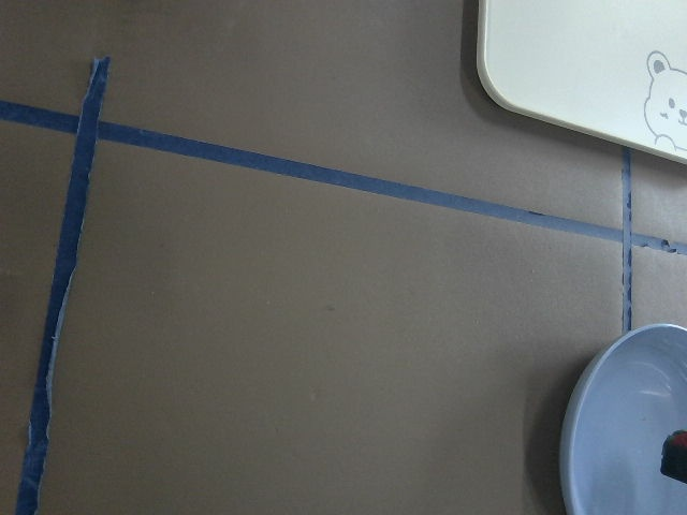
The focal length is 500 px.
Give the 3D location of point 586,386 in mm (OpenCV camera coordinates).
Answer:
(167, 87, 343)

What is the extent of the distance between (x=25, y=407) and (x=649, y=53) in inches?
20.93

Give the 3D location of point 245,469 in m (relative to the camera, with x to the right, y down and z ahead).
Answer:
(-0.054, 0.115, 0.275)

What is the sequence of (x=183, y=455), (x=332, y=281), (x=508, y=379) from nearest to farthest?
(x=183, y=455)
(x=332, y=281)
(x=508, y=379)

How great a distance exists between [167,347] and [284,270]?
77 mm

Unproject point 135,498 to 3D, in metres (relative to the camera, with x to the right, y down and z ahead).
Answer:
(-0.106, 0.121, 0.252)

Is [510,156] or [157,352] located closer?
[157,352]

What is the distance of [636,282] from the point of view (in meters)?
0.411

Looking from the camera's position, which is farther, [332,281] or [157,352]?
[332,281]

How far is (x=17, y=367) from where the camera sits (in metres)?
0.238

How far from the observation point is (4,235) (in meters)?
0.242

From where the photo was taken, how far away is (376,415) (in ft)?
1.013

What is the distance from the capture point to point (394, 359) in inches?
12.50

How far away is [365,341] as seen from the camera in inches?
12.23

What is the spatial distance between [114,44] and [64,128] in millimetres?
55

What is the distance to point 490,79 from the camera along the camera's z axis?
0.358 meters

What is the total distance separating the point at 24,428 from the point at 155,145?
0.511 ft

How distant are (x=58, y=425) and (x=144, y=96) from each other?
17.6cm

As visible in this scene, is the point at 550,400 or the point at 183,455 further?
the point at 550,400

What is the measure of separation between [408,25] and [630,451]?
359 millimetres

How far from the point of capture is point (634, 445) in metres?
0.386

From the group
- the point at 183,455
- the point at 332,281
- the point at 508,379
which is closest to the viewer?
the point at 183,455

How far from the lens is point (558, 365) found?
370mm
